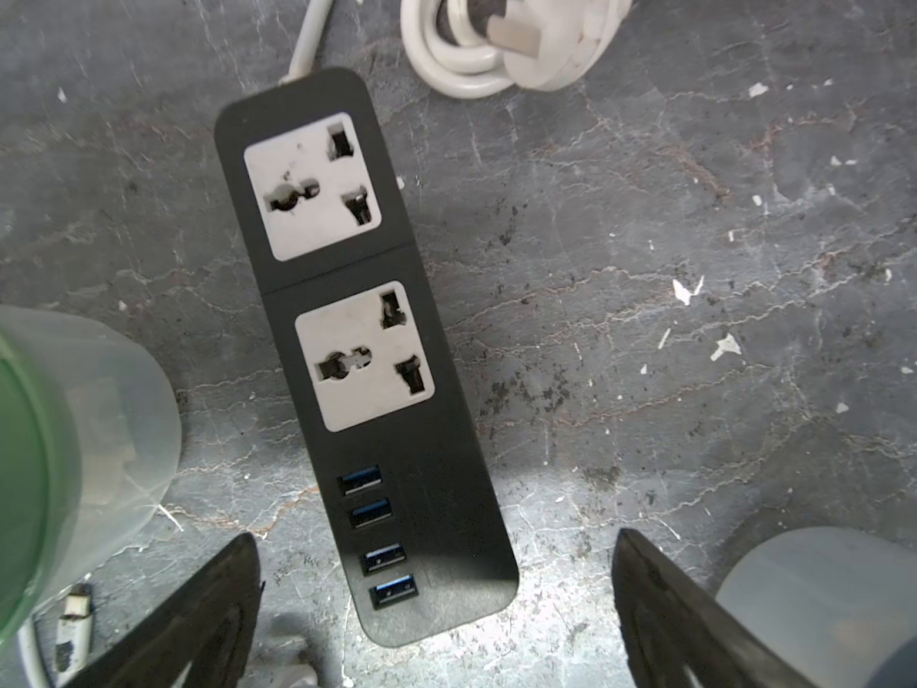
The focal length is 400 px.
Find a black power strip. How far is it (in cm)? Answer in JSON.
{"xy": [431, 571], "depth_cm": 11.2}
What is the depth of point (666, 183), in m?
0.146
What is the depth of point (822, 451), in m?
0.143
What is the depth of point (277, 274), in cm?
11.4
